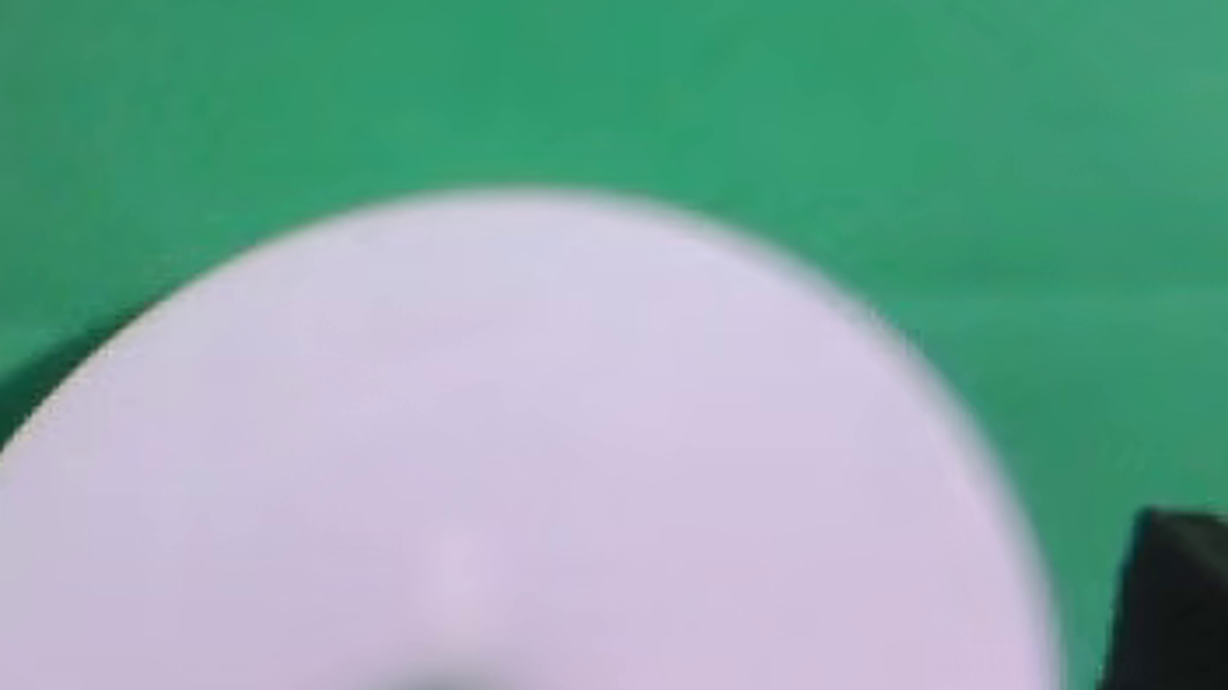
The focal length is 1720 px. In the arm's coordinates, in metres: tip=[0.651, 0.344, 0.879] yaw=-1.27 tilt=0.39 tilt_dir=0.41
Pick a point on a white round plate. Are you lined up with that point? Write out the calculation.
White round plate: pixel (551, 422)
Going straight down, the gripper lands at: (528, 494)
Error right in the picture ≈ 0.002 m
Error up in the picture ≈ 0.008 m
Picture right, in the arm's axes = (cos(yaw), sin(yaw)) = (cos(-1.27), sin(-1.27)) = (0.296, -0.955)
Picture up, in the arm's axes = (-sin(yaw), cos(yaw)) = (0.955, 0.296)
Move = error right × picture right + error up × picture up = 0.002 × (0.296, -0.955) + 0.008 × (0.955, 0.296) = (0.008, 0.000) m
Goal = tip + move = (0.651, 0.344) + (0.008, 0.000) = (0.659, 0.344) m
Distance to move = √(0.008² + 0.000²) = 0.008 m
Lined up (within 0.02 m)? 0.008 < 0.02, so yes
